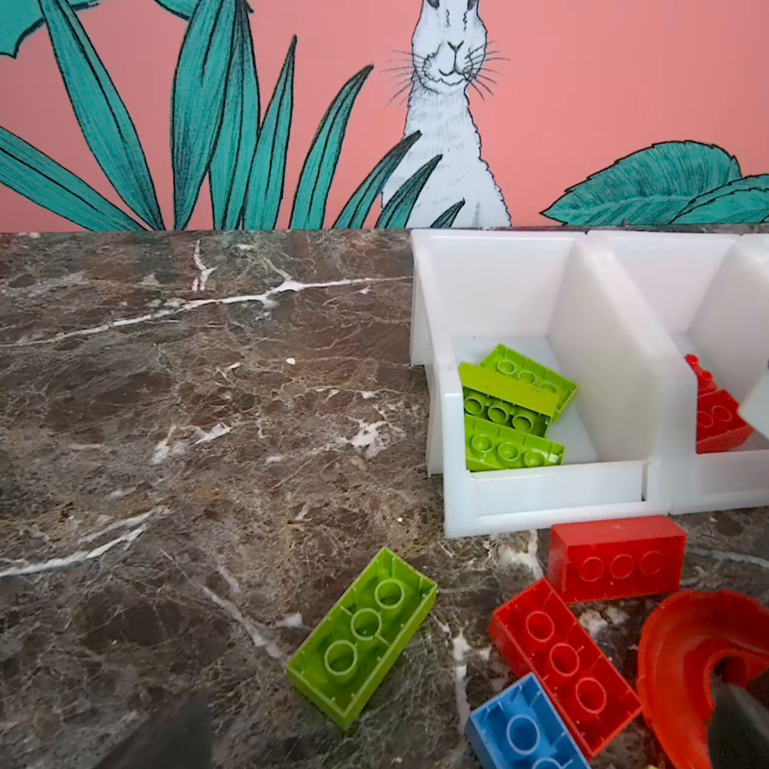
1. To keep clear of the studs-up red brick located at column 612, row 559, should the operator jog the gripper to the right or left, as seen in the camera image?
left
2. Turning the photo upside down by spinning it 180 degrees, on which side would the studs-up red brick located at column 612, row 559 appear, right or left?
left
